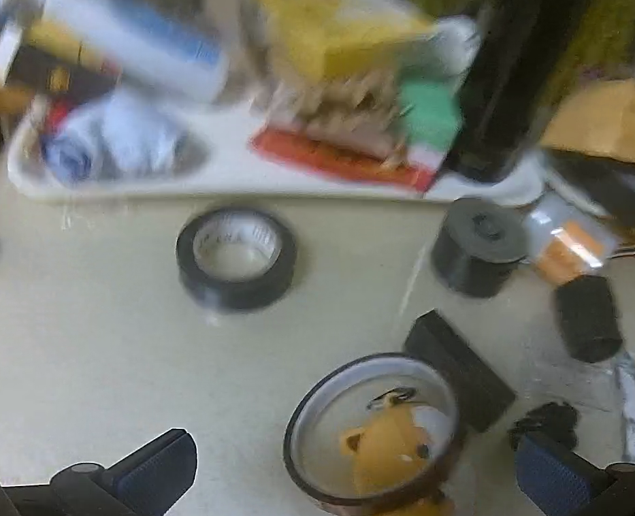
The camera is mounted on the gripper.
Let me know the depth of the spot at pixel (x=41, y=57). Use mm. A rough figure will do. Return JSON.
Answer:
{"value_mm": 336}
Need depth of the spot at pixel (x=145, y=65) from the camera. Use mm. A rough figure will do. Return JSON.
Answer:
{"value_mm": 366}
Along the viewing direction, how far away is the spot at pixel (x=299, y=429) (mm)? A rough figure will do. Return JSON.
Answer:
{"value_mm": 239}
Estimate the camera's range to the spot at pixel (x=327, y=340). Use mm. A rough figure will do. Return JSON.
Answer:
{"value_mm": 287}
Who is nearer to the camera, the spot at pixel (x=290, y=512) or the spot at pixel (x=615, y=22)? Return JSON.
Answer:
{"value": "spot at pixel (x=290, y=512)"}
